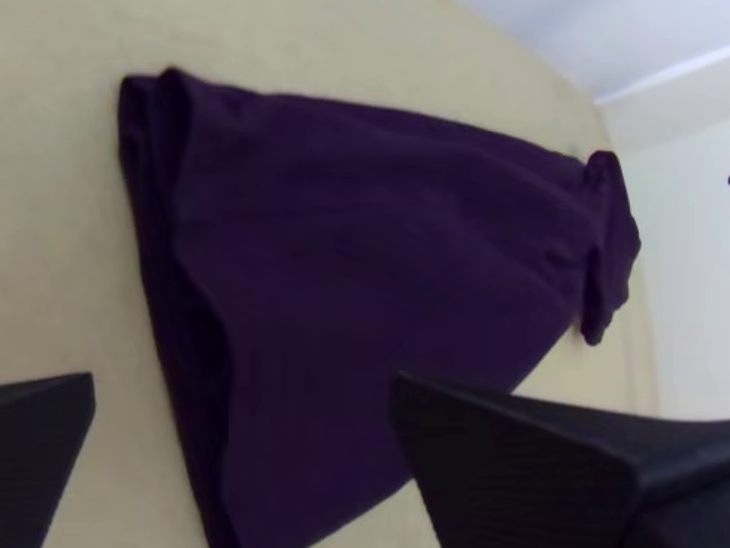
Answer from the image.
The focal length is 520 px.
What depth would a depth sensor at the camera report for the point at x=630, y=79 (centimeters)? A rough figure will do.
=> Approx. 105 cm.
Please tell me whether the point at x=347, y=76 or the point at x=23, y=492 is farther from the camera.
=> The point at x=347, y=76.
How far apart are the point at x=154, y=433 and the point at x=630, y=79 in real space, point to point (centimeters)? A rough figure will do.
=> Approx. 125 cm.
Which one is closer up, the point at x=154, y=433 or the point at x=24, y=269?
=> The point at x=24, y=269.
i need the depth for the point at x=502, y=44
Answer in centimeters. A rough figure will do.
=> Approx. 54 cm.
